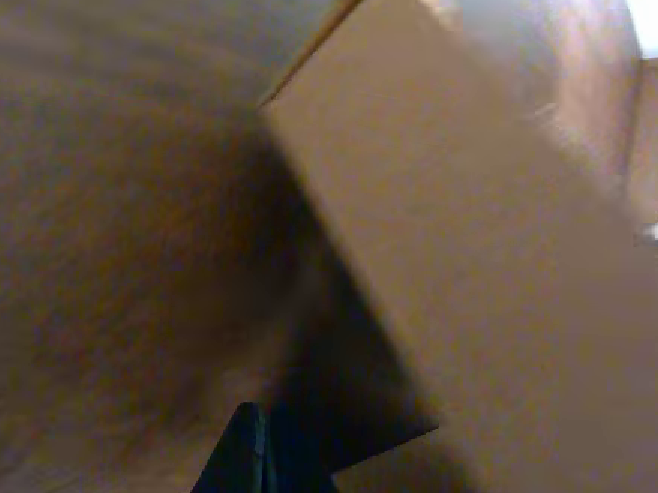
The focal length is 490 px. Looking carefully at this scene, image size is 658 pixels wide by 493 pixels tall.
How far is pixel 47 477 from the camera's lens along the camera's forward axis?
0.274 feet

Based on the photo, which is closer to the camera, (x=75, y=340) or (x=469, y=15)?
(x=75, y=340)

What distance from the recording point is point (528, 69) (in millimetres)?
304

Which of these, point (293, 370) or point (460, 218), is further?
point (293, 370)

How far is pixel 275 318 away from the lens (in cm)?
13.3

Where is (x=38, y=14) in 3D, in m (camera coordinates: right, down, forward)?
(-0.048, -0.038, 0.075)

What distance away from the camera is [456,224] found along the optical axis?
80mm

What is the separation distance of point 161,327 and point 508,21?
250 millimetres

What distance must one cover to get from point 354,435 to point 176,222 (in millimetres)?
113

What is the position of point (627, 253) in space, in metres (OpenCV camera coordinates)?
(0.038, 0.001, 0.067)

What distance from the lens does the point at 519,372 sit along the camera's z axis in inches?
2.84

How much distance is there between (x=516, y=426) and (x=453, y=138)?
1.76 inches

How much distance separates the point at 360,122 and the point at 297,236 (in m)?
0.05

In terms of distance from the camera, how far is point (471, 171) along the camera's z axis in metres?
0.08

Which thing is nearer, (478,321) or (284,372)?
(478,321)

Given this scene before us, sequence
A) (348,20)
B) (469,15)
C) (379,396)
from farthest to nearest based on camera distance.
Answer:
(469,15), (379,396), (348,20)

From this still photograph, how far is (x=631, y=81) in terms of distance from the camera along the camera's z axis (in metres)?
0.71

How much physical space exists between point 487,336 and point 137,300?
0.217 ft

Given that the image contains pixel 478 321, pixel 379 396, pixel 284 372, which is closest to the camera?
pixel 478 321

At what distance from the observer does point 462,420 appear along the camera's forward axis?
7.5 centimetres

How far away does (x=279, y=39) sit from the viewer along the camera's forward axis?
0.405 ft

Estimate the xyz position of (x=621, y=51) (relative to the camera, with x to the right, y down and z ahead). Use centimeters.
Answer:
(33.2, -22.3, 59.8)

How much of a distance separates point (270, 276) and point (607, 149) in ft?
1.95
